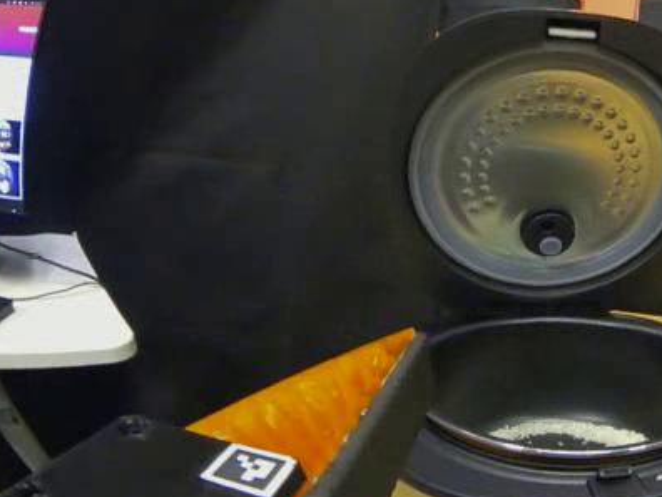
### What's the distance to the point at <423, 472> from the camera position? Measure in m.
around 0.202 meters

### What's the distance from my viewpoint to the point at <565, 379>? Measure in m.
around 0.359 meters

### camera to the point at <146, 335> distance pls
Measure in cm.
around 92.9 centimeters

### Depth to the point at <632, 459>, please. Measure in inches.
around 7.1 inches

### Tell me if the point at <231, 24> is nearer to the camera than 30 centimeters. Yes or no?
no

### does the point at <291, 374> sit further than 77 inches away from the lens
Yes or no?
no

